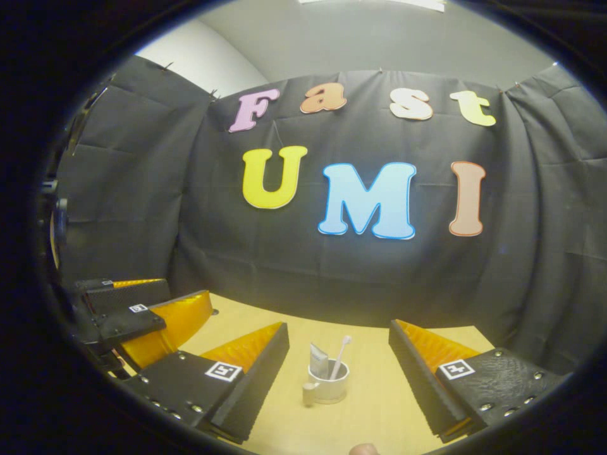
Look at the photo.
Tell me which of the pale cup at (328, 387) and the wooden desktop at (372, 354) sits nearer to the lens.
pale cup
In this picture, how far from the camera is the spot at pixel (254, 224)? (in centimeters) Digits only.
88
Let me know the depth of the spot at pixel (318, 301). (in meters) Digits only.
0.77
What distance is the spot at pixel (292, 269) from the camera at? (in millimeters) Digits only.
818
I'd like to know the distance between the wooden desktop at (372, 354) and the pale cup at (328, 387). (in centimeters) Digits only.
24
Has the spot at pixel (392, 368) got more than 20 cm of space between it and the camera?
yes
